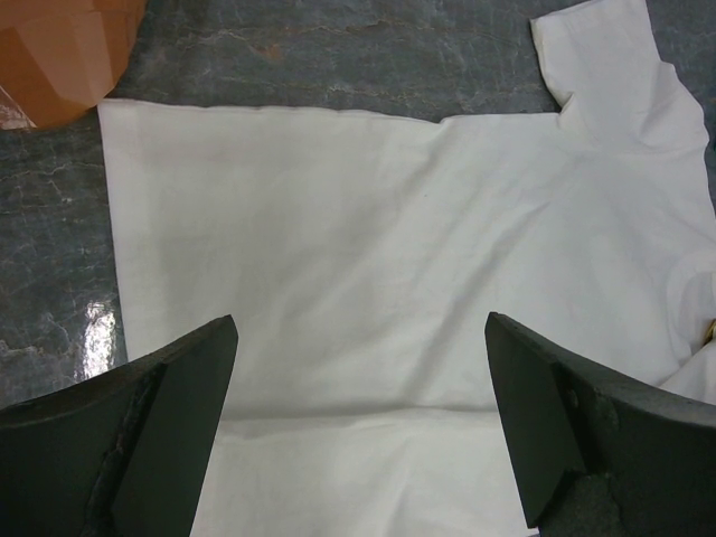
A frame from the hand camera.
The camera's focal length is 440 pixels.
Tell me the distance between the camera and the point at column 542, row 78. Reply in plain English.
=> I'd say 423 millimetres.
When you look at this picture and think about how far things are from the camera, which would you say is nearer, the point at column 676, row 349 or the point at column 421, row 498? Reply in plain English.
=> The point at column 421, row 498 is the nearer one.
700 millimetres: is the point at column 478, row 411 farther than that from the camera? (yes/no)
=> No
distance camera the point at column 651, row 291
Reply in plain English.
=> Depth: 470 millimetres.
Depth estimate for the point at column 408, row 389, please. Reply in plain English.
=> Looks like 338 millimetres.
how far away is the point at column 437, row 132 from the camera in this shot
Reply in plain English.
=> Depth: 364 millimetres.
